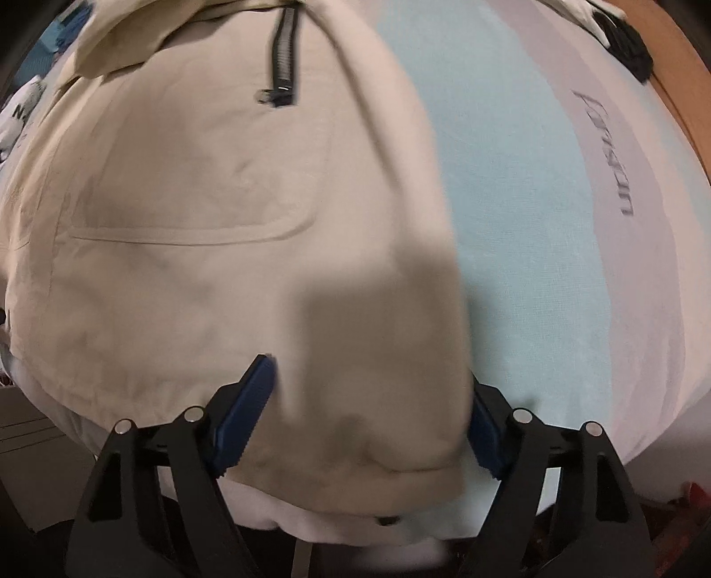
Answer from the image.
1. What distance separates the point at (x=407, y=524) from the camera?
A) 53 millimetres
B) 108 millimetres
B
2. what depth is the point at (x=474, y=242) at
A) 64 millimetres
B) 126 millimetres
B
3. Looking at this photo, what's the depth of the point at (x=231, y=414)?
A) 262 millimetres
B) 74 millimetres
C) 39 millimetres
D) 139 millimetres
B
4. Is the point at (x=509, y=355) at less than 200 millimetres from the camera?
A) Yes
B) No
A
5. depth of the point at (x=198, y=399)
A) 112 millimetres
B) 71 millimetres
A
